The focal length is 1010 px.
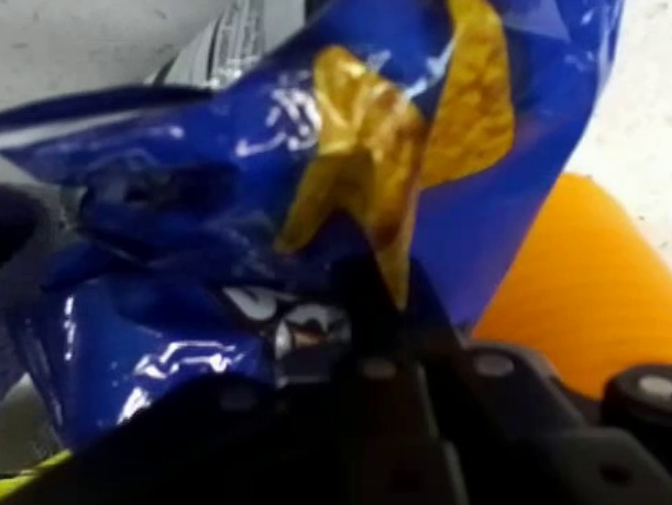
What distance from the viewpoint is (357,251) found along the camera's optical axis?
5.71 inches

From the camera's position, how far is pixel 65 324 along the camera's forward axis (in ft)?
0.474

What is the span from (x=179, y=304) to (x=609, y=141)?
0.172 m

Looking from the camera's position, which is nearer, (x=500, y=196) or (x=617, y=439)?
(x=617, y=439)

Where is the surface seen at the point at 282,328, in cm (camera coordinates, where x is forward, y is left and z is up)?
(14.6, 0.8, -1.1)

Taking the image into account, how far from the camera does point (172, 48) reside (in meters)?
0.238

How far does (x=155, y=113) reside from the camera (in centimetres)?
13.1

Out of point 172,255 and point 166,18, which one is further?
point 166,18

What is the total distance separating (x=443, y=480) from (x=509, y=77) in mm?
62

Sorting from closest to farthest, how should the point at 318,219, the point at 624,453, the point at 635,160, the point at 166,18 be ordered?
the point at 624,453 → the point at 318,219 → the point at 166,18 → the point at 635,160

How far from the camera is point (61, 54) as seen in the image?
0.765 feet

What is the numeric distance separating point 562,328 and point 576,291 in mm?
12

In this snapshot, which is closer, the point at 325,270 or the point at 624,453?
the point at 624,453

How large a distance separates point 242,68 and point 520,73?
38 mm

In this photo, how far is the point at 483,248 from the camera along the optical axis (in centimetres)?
16.0

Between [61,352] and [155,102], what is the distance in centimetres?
4.1

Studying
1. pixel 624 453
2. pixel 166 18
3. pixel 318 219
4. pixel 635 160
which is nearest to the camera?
pixel 624 453

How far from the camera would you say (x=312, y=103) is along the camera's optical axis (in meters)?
0.131

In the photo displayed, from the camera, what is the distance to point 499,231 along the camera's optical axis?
0.522 feet

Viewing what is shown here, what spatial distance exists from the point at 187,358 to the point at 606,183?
0.182 metres

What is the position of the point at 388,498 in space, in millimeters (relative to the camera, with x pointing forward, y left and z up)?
(98, -5, -23)

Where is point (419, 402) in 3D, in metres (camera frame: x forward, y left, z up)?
(0.123, -0.010, -0.018)

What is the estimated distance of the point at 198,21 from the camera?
23.4cm
